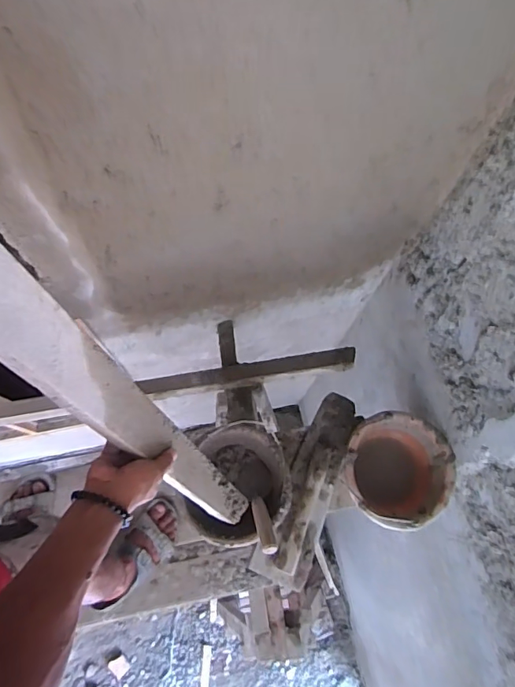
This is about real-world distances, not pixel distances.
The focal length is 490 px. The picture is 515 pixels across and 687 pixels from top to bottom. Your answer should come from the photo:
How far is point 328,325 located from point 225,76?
3.870 feet

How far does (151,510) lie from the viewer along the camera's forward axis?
1.234m

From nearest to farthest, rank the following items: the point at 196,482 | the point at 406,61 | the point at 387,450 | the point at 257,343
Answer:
the point at 406,61
the point at 196,482
the point at 387,450
the point at 257,343

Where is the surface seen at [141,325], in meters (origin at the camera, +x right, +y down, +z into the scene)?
(-0.317, -0.048, 1.344)

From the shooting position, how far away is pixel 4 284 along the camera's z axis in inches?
13.41

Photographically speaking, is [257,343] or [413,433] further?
[257,343]

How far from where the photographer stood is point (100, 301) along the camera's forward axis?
3.624 feet

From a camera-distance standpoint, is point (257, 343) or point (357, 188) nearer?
point (357, 188)

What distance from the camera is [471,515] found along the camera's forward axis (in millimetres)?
1189

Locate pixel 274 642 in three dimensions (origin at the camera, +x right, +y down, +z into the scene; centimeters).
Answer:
(4.2, 74.8, 123.3)

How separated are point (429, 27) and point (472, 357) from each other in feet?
2.160

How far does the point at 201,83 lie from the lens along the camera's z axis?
1.978ft

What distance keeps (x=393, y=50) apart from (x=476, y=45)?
0.113 meters

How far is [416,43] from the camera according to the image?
61.4cm

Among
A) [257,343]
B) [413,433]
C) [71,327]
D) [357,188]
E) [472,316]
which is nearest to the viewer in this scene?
[71,327]

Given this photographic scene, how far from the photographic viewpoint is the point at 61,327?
40.1 cm

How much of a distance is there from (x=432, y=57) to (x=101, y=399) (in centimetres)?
59.0

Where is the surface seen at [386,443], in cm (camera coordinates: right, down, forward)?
(35.8, 27.7, 137.1)

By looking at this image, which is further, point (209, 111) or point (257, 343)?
point (257, 343)

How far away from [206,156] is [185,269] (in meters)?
0.367

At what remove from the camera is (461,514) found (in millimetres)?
1238

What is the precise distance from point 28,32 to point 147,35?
0.119 metres

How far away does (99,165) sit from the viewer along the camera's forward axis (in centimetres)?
70.7
